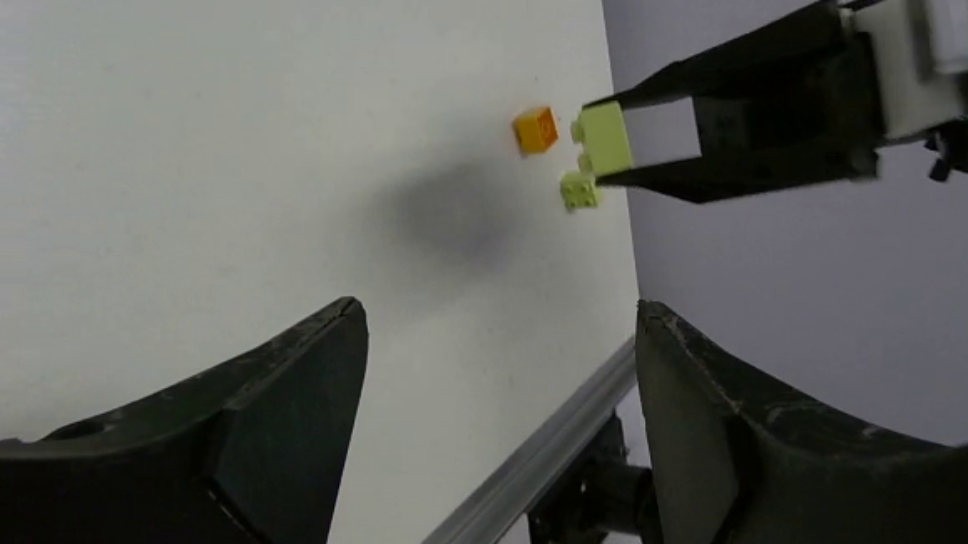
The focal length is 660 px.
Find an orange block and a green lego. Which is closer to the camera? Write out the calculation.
Orange block: pixel (537, 126), depth ≈ 55.5 cm
Green lego: pixel (599, 129), depth ≈ 31.2 cm
Compare the depths: 31.2 < 55.5
Closer: green lego
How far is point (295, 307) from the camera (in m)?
0.347
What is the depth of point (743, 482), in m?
0.076
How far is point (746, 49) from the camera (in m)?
0.305
